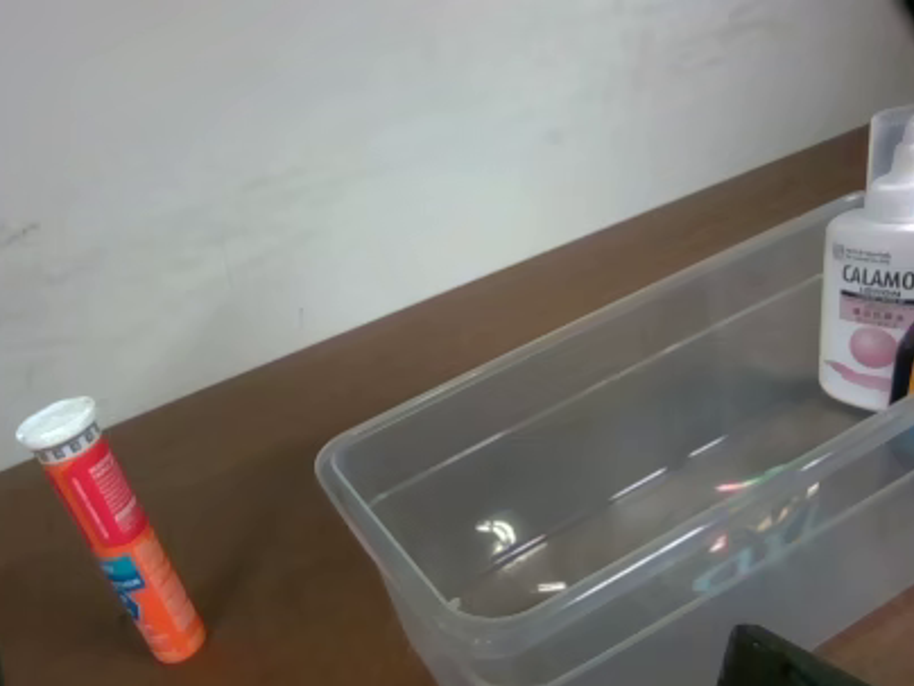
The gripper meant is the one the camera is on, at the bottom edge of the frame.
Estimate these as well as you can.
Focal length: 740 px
The scene depth at the bottle @ (x=887, y=238) is 0.320 m.
Laterally, the bottle @ (x=887, y=238) lies away from the gripper tips by 0.229 m right.
The horizontal offset in the image from the tool tip to the container @ (x=625, y=496) is 0.129 m right.
Measured along the approach axis, the fingertips are short of the container @ (x=625, y=496) by 0.241 m.
